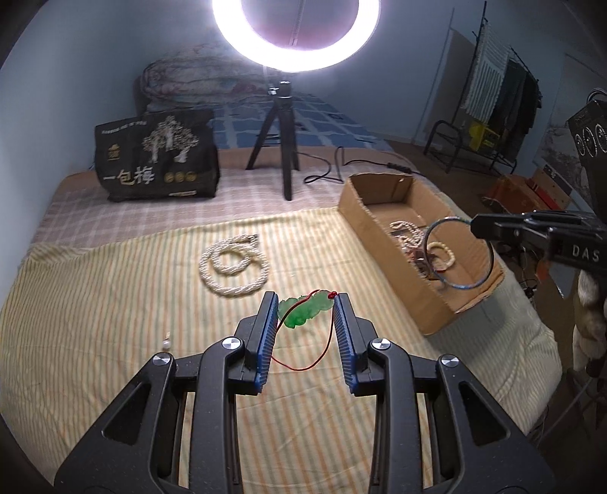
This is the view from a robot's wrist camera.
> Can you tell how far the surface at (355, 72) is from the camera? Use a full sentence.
In this image, the depth of the surface at (355, 72) is roughly 55.7 in.
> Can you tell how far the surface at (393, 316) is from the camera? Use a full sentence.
In this image, the depth of the surface at (393, 316) is roughly 10.3 in.
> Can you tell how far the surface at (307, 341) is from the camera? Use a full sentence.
In this image, the depth of the surface at (307, 341) is roughly 8.9 in.
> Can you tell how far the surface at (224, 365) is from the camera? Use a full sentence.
In this image, the depth of the surface at (224, 365) is roughly 2.6 in.
